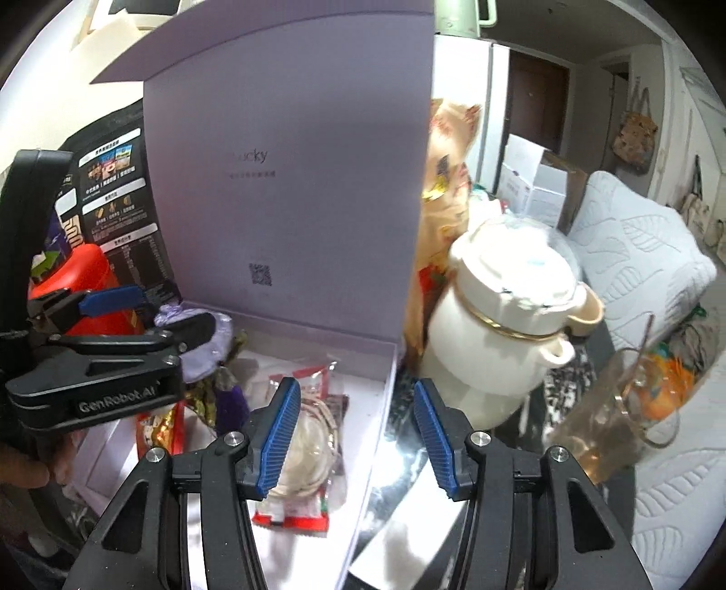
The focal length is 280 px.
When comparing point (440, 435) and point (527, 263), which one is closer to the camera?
point (440, 435)

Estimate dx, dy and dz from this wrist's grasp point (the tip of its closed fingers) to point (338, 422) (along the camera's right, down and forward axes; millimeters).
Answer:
(-15, 49, 69)

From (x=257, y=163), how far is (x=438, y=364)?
179 mm

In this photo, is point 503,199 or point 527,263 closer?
point 527,263

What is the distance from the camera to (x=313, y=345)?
23.3cm

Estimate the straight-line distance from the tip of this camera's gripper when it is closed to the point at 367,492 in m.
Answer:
0.067

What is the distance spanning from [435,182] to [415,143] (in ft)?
0.088

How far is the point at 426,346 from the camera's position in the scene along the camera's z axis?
213mm

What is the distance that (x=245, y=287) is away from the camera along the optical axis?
0.708 ft

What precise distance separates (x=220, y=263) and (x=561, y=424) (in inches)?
12.56

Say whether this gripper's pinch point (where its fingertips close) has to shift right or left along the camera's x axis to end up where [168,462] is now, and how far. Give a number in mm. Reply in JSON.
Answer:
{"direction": "left", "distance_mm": 58}

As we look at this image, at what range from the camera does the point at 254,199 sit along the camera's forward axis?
166 mm

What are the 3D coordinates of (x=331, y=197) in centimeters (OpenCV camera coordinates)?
(-1.5, -6.6, 15.5)

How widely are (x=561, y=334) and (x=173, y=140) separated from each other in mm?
300

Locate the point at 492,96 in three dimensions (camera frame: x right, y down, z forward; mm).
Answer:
(361, -571, 519)

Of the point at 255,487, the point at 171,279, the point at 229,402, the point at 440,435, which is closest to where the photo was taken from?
the point at 255,487

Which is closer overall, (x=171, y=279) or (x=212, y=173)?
(x=212, y=173)

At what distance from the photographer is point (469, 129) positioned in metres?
0.109

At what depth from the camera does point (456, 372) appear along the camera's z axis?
0.168m

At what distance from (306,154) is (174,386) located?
139 mm

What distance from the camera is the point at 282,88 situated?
4.61 inches

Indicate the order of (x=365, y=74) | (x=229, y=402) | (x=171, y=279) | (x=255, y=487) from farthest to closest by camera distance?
(x=171, y=279), (x=229, y=402), (x=365, y=74), (x=255, y=487)

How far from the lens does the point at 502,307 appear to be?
5.11 inches

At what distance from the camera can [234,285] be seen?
0.217 m

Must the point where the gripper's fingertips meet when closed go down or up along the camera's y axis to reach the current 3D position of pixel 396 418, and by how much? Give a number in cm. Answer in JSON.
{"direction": "down", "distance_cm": 5.5}

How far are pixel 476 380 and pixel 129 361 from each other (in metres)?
0.183

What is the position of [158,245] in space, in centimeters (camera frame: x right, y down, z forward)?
(-20.4, -6.6, 22.8)
